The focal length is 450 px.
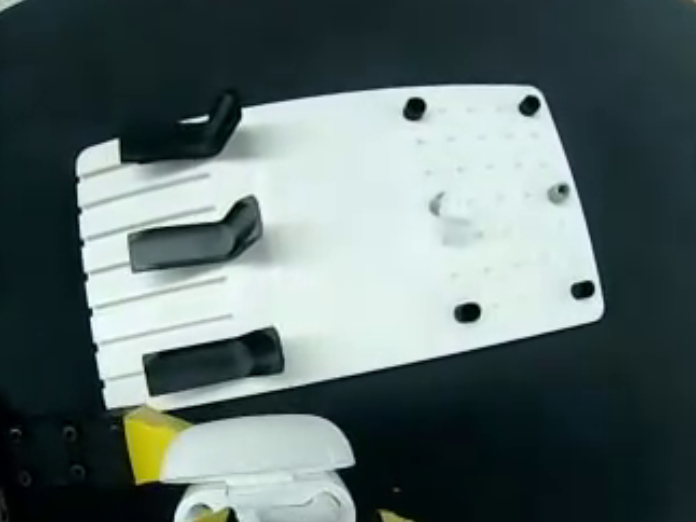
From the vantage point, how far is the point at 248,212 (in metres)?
0.200

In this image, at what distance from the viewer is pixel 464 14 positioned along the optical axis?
0.968 ft

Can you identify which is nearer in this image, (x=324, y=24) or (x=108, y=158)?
(x=108, y=158)

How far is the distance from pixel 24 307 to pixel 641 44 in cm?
52.6

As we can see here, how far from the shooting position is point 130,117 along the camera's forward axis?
25.2cm

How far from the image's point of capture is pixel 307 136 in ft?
0.823

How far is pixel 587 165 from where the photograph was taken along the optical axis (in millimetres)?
281

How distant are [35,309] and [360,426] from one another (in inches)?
7.99

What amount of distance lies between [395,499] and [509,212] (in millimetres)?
177

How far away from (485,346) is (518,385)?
0.033 m

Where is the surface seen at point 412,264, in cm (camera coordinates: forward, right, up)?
(24.4, 3.5, -0.1)

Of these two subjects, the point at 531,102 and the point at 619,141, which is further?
the point at 619,141

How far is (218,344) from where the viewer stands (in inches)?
8.06

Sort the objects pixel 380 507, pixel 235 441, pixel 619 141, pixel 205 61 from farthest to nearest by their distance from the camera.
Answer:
pixel 619 141
pixel 205 61
pixel 380 507
pixel 235 441

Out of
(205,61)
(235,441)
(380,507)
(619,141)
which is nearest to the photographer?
(235,441)

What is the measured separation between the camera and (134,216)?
231 millimetres

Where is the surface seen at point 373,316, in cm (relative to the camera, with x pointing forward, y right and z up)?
(23.6, 1.4, -2.8)

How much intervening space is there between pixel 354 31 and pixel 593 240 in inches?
8.13

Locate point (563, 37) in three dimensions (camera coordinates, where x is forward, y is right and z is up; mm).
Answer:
(305, 172, 185)

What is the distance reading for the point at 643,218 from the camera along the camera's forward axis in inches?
11.04

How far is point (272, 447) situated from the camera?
3.96 inches

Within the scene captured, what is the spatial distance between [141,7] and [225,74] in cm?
10.0

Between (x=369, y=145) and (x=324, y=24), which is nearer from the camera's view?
(x=369, y=145)
